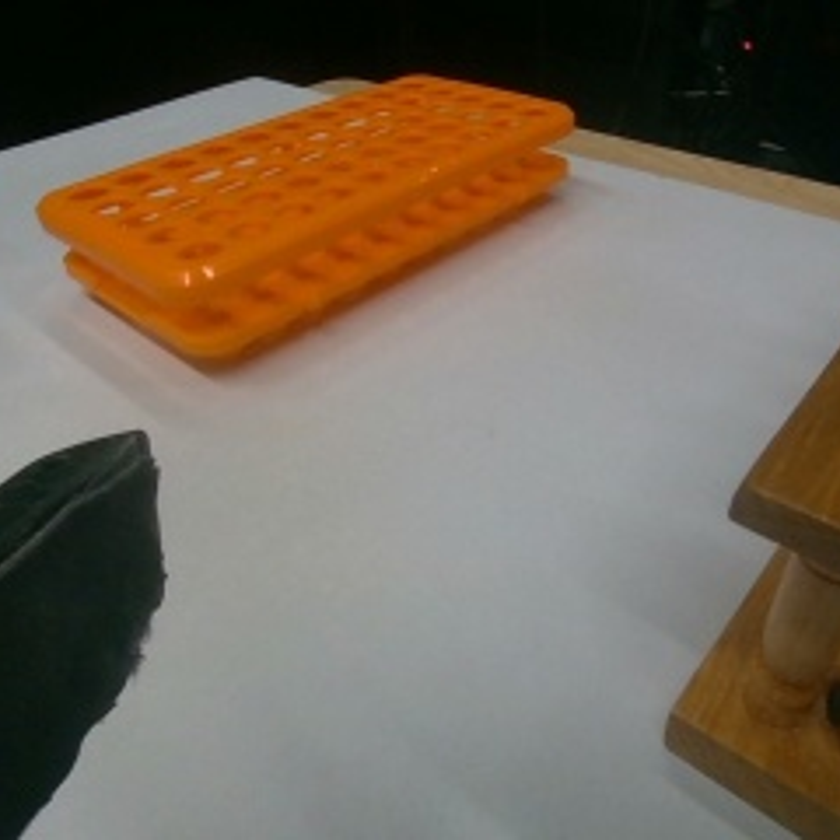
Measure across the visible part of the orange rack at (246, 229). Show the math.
Physical size ~ 23.7 cm
Edges: (94, 291), (562, 135)
Size in pixels = sqrt((562 - 94)**2 + (291 - 135)**2) = 493 px
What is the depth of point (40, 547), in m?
0.065
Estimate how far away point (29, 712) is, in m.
0.063
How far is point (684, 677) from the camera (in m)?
0.189
